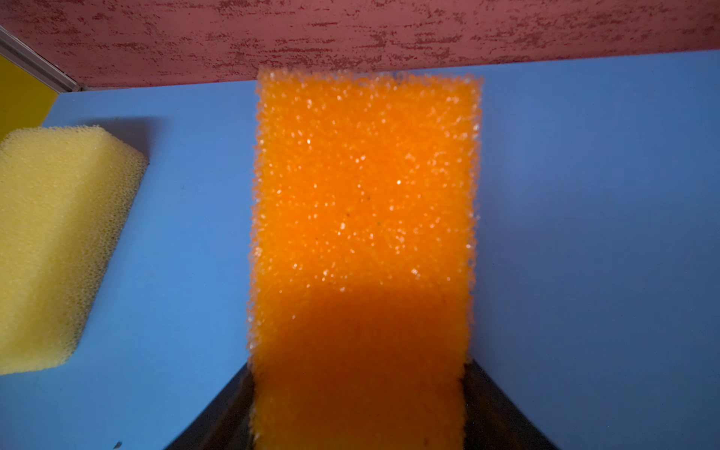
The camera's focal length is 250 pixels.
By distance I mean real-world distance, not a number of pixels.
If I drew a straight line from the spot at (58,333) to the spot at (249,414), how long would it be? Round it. The distance is about 4 in.
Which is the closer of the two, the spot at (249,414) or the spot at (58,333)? Closer: the spot at (249,414)
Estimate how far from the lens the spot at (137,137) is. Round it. Its depth is about 7 in.
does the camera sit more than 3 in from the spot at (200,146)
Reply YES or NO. YES
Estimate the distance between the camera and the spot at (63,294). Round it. Close to 5 in.
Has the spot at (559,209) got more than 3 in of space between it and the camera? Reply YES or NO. YES
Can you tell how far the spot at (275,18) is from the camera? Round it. Close to 12 in.
